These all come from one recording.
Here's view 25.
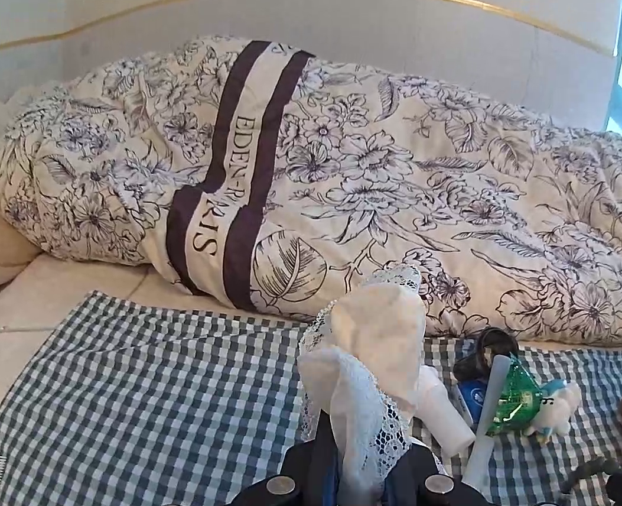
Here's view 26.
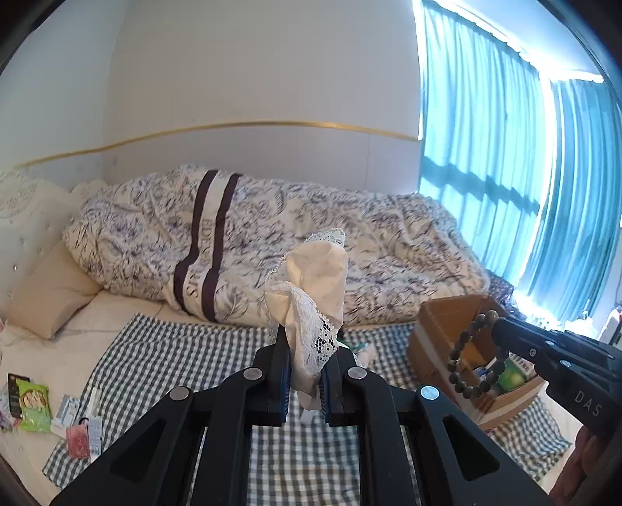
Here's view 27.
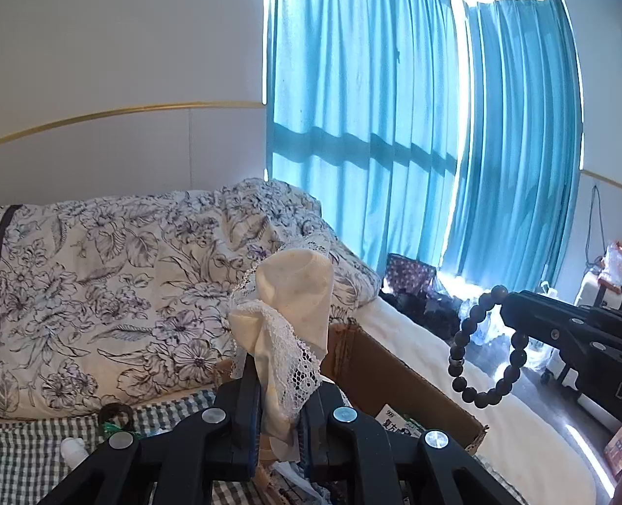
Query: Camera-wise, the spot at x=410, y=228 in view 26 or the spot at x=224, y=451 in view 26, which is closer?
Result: spot at x=224, y=451 in view 26
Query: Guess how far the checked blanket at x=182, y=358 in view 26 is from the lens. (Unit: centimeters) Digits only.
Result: 47.7
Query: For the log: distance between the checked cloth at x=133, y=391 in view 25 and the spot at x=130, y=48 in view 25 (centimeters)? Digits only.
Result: 128.1
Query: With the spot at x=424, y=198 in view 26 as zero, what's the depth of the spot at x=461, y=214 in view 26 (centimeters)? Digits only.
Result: 52.5
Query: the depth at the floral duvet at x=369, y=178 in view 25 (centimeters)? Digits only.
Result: 60.2
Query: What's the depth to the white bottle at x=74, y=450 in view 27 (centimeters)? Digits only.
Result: 27.2
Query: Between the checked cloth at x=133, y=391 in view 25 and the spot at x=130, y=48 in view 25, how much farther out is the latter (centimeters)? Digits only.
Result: 74.0
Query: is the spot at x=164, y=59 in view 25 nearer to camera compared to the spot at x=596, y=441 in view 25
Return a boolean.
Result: false
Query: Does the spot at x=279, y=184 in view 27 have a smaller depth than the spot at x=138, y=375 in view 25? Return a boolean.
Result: false
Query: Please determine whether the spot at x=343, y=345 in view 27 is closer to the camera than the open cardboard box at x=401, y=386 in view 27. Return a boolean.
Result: false
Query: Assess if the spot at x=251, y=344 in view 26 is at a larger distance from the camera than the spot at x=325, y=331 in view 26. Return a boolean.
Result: true
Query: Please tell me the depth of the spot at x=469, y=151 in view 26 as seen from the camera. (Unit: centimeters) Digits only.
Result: 120.6
